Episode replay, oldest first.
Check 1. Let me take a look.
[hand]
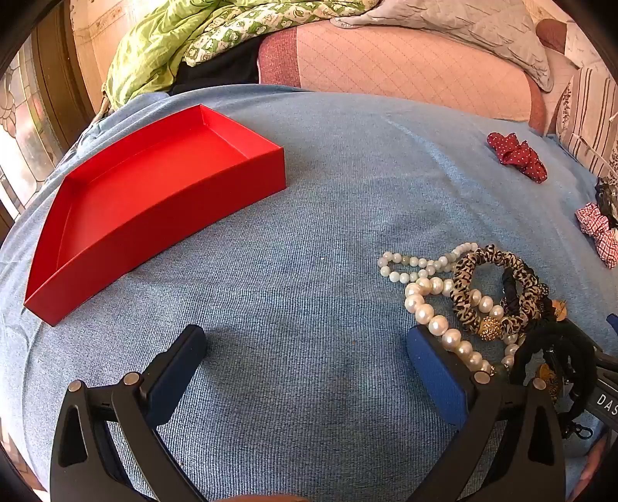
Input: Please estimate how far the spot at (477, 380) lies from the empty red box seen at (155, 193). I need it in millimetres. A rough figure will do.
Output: 259mm
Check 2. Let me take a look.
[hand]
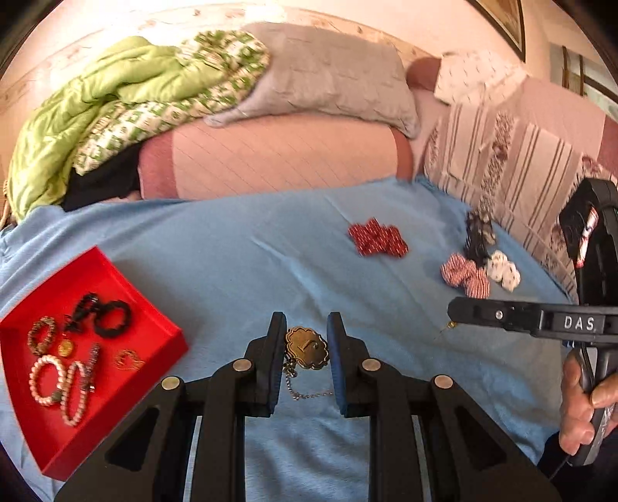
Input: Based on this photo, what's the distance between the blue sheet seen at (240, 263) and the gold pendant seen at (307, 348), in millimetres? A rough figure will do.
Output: 234mm
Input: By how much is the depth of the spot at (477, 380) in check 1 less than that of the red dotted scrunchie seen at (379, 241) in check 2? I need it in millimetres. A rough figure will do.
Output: 297mm
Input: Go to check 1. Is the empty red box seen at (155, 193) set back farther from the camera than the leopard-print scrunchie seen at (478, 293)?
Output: yep
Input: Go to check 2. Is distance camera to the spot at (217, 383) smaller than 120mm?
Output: yep
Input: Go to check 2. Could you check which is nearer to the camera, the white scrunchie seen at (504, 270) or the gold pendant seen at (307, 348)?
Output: the gold pendant
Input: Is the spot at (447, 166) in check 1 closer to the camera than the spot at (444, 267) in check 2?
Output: yep
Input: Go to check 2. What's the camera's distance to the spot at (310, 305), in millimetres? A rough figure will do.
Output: 277mm
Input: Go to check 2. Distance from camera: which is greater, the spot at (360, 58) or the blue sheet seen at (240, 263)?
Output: the spot at (360, 58)
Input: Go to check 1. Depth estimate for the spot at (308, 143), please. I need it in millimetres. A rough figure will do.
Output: 227mm
